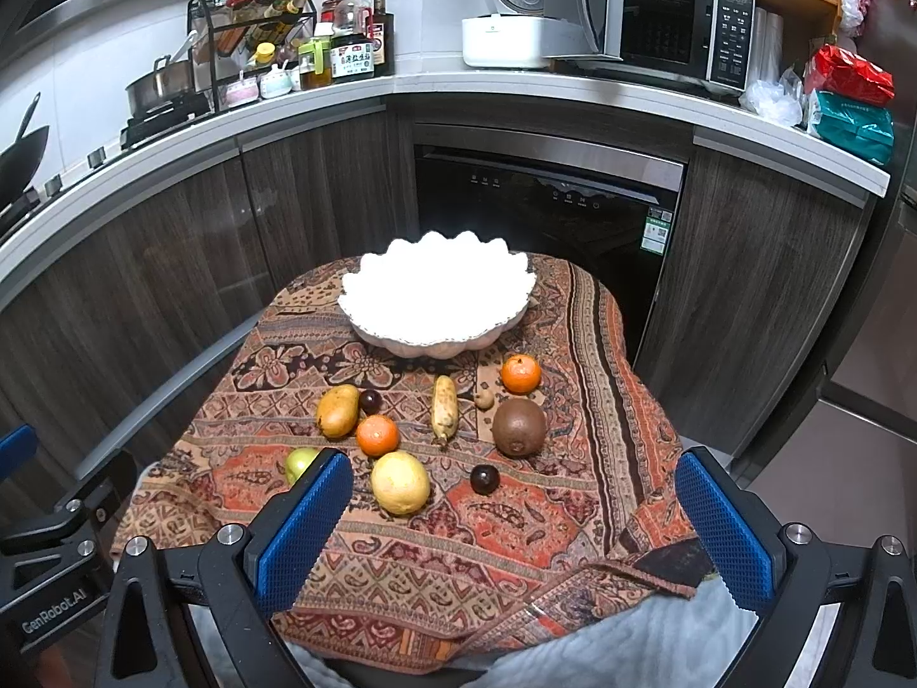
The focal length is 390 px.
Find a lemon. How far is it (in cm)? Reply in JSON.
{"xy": [400, 481], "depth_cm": 32.1}
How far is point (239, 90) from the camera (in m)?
0.608
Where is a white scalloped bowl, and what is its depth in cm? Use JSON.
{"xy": [438, 297], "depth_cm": 61.4}
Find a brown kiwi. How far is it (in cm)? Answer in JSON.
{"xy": [520, 421], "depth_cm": 38.5}
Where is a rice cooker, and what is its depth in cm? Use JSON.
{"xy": [506, 37], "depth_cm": 76.6}
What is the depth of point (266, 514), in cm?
7.1
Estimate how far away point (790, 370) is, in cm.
63.6
